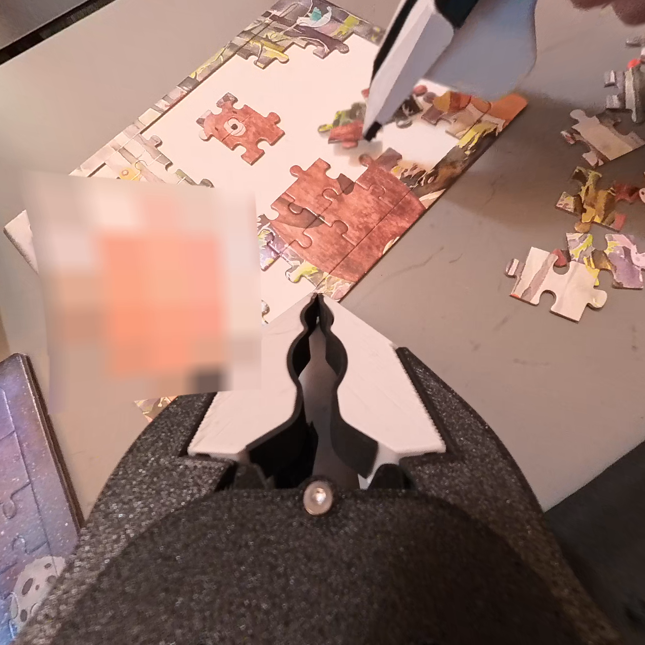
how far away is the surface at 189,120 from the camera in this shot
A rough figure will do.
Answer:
Somewhere near 20 cm.
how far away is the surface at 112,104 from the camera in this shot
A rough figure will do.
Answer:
Somewhere near 22 cm.
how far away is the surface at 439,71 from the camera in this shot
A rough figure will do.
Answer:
Somewhere near 13 cm.
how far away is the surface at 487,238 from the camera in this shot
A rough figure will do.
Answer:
Somewhere near 16 cm.
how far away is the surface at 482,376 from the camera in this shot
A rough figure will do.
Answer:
Somewhere near 14 cm.
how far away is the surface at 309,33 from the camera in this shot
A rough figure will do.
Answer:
Somewhere near 21 cm.
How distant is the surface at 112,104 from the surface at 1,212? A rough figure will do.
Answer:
It's about 12 cm.
